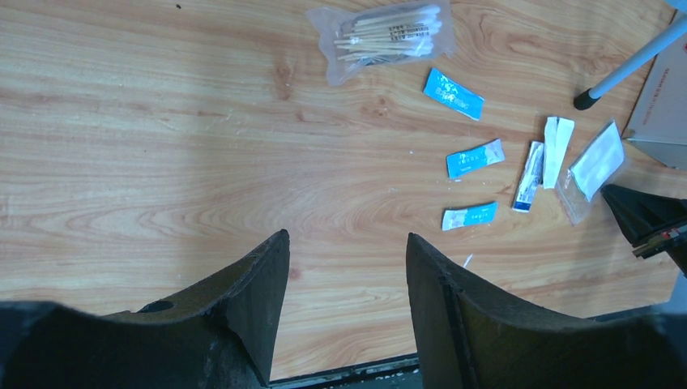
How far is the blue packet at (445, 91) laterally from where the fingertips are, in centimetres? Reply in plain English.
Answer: The lateral shift required before the jaws line up with the blue packet at (445, 91) is 9.2cm to the right.
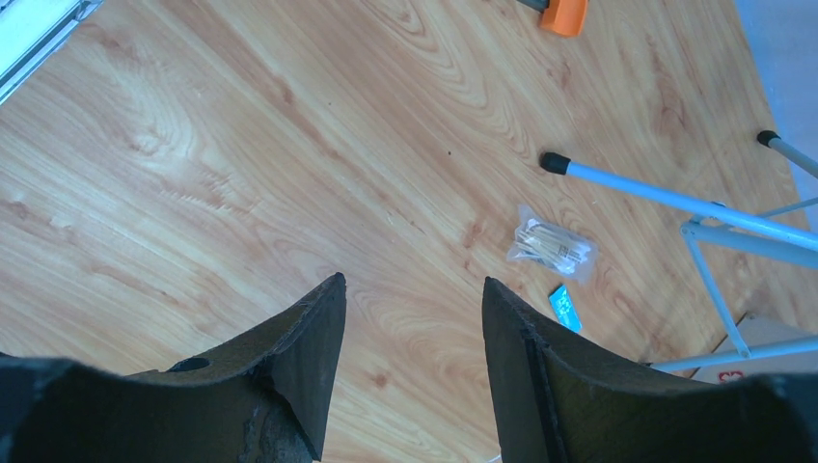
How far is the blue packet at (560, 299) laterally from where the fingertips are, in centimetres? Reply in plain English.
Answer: The lateral shift required before the jaws line up with the blue packet at (560, 299) is 16.7cm to the right.
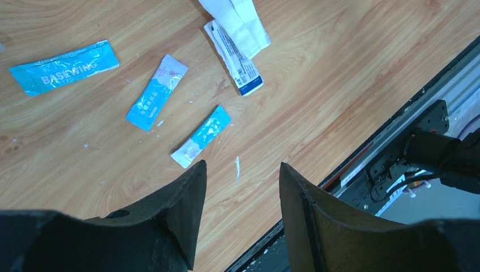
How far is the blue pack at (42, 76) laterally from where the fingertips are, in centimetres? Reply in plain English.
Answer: The lateral shift required before the jaws line up with the blue pack at (42, 76) is 16.5cm to the left.
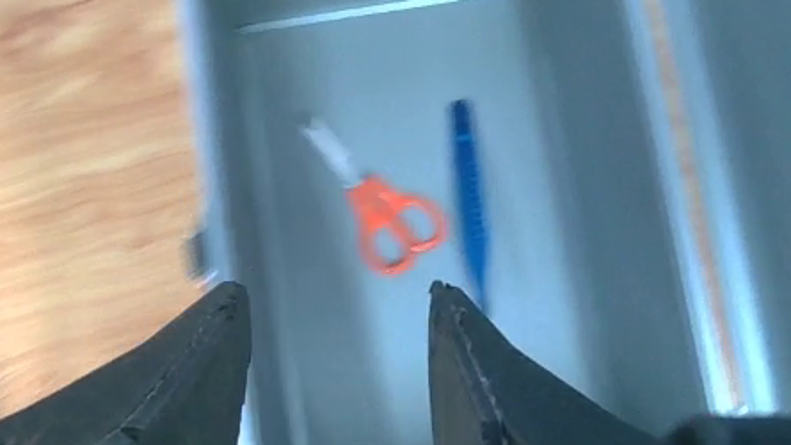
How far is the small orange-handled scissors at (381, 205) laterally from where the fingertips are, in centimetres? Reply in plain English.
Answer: The lateral shift required before the jaws line up with the small orange-handled scissors at (381, 205) is 1.5cm to the right.
